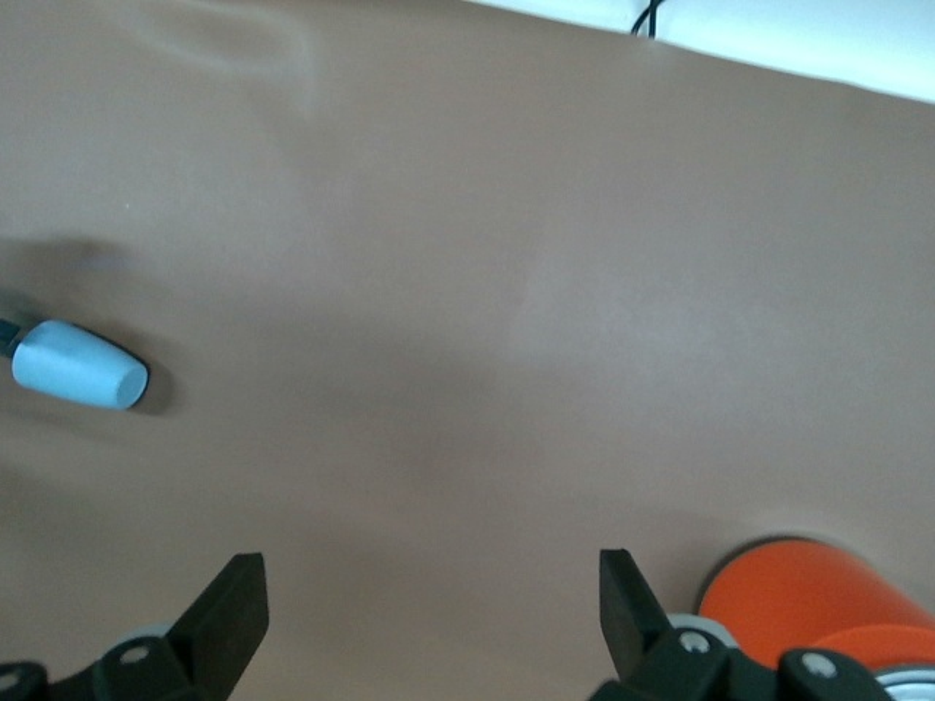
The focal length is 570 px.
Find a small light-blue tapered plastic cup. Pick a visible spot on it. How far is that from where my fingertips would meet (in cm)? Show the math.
Where the fingertips would meet: at (433, 558), depth ≈ 16.4 cm
Small light-blue tapered plastic cup: at (63, 361), depth ≈ 58.2 cm
Ahead = object depth - fingertip depth = 58.2 - 16.4 = 41.8 cm
Right of the fingertips ≈ -41.3 cm
Down from the fingertips ≈ -5.1 cm
Total distance = sqrt(ahead^2 + right^2 + down^2) = sqrt(41.8^2 + (-41.3)^2 + (-5.1)^2) = 59.0 cm
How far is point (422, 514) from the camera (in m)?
0.594
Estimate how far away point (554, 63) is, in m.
0.562
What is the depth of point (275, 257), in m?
0.615
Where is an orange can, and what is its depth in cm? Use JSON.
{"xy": [783, 595], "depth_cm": 44.5}
